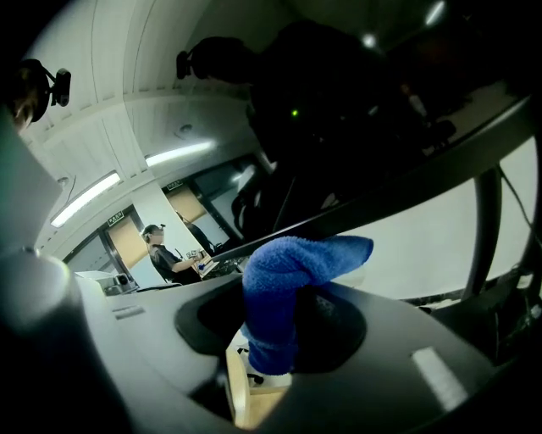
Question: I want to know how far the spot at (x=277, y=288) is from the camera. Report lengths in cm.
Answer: The camera is 7.7 cm from the spot at (x=277, y=288).

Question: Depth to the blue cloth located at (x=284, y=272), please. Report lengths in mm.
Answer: I'd estimate 79 mm.

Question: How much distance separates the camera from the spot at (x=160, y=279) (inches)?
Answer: Approximately 70.2 in.

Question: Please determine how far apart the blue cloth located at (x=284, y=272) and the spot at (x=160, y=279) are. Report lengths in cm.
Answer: Estimated: 293.6 cm.

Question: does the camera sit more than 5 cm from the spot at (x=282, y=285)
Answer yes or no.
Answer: Yes.

